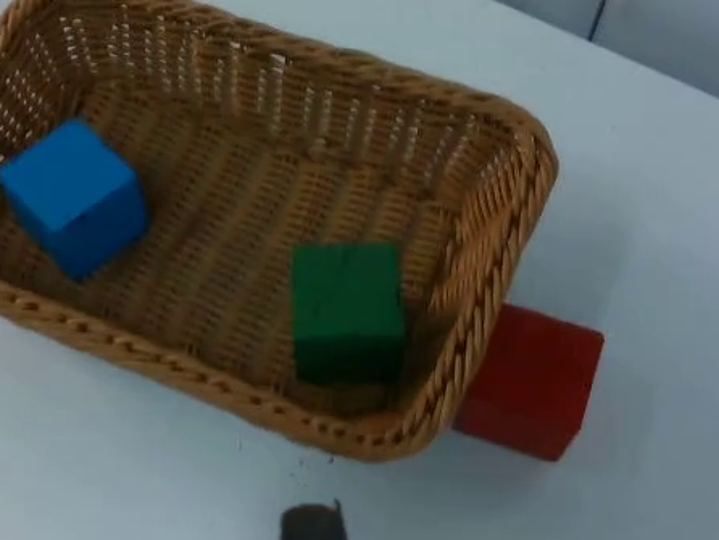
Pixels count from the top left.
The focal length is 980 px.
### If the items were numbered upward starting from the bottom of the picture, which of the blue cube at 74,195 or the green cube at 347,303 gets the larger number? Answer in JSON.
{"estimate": "the blue cube"}

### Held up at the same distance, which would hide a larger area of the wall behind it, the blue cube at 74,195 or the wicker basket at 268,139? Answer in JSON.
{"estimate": "the wicker basket"}

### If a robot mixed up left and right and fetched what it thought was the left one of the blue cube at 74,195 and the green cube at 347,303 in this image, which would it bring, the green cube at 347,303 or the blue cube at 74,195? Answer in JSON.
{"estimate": "the green cube"}

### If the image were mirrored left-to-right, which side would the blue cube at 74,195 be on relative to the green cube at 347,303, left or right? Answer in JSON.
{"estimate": "right"}

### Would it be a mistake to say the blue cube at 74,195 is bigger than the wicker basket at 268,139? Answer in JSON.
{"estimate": "yes"}

